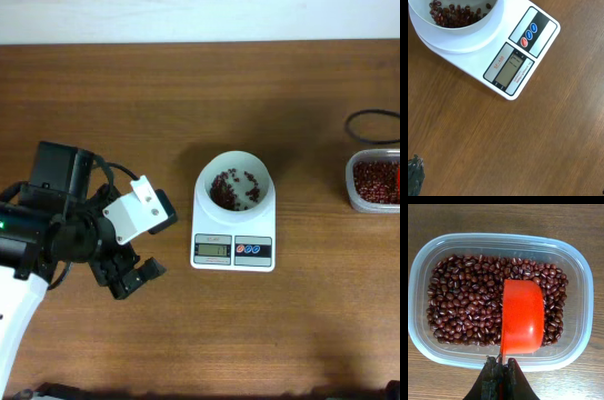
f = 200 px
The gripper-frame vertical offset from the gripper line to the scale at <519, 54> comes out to 0.004 m up.
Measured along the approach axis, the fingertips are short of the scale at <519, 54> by 0.242 m.
